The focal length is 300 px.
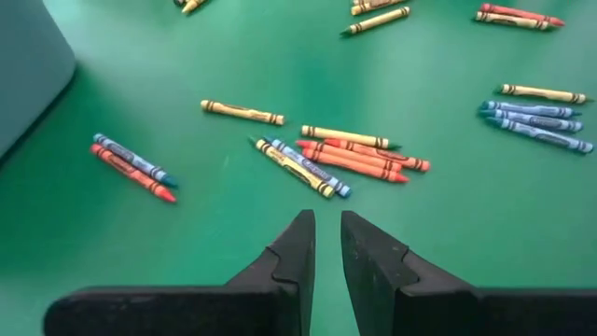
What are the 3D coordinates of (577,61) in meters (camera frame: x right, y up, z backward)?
(0.296, 0.117, -0.320)

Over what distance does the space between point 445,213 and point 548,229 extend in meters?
0.083

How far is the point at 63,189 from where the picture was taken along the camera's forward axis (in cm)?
24.7

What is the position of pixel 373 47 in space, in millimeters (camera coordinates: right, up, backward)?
(78, 133, -323)

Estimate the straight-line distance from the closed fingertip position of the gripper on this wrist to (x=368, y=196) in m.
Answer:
0.147

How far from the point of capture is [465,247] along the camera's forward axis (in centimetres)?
23.3

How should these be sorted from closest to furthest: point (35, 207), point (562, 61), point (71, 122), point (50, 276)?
point (50, 276) < point (35, 207) < point (71, 122) < point (562, 61)

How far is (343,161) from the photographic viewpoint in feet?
0.839

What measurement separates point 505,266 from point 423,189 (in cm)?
8.1

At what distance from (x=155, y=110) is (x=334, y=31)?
205mm

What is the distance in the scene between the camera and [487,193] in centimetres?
25.2

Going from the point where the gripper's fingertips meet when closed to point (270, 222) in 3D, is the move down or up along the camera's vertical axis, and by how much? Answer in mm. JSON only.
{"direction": "down", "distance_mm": 22}

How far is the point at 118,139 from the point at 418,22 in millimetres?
336

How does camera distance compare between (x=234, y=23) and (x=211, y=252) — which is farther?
(x=234, y=23)

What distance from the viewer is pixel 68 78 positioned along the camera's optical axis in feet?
0.940

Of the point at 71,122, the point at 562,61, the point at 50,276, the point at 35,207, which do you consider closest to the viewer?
the point at 50,276

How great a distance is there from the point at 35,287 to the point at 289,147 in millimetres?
213

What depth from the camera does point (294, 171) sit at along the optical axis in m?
0.253

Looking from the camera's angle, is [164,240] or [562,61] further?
[562,61]

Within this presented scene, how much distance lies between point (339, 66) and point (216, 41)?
0.134 meters

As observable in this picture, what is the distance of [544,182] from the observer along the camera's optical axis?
0.258 metres

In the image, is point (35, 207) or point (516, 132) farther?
point (516, 132)

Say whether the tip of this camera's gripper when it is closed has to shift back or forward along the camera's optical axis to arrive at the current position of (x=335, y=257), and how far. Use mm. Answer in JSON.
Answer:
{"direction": "forward", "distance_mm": 119}

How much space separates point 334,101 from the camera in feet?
0.955

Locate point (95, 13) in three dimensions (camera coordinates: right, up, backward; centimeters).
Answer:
(-23.2, 17.7, -33.7)

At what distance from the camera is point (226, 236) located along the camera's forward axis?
0.767 ft

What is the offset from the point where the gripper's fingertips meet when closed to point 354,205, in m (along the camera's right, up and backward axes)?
(0.034, -0.009, -0.136)
